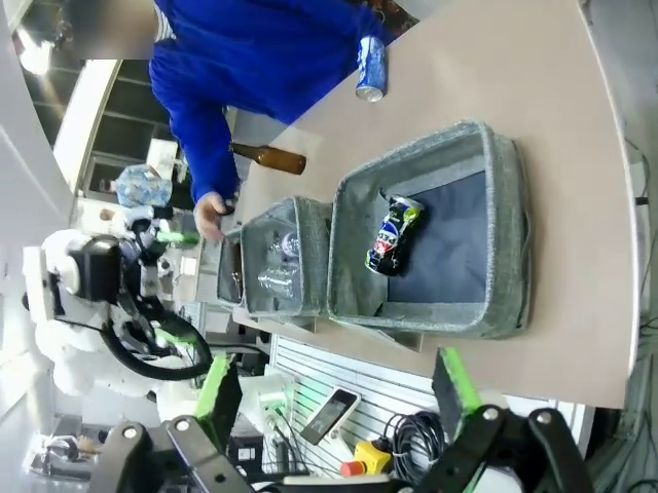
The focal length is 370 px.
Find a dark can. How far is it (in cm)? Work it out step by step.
Pixel: (394, 235)
Endpoints: (379, 273), (409, 200)
Apparent size = √((409 - 379)² + (273 - 200)²) = 79 px
True size ≈ 11.1 cm
Depth = focal length × true size / apparent size = 370 × 11.1 / 79 = 52.0 cm
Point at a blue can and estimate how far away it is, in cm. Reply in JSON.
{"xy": [369, 69], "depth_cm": 62.5}
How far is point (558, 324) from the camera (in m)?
0.321
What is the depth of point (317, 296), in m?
0.640
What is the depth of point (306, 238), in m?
0.640
